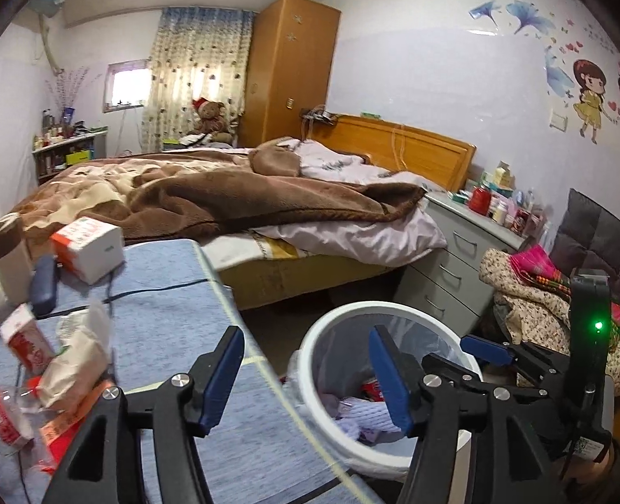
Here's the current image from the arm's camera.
(1) Estimate the camera's range to the spot at pixel (456,187). Report lengths in cm. Number only.
Solution: 104
(2) Am I right that the spot at pixel (221,140) is closer to the camera than the spot at pixel (271,122), or not?
Solution: no
(3) How far away does the spot at pixel (356,291) sit from the point where this was shot (cm)? Number only.
Solution: 118
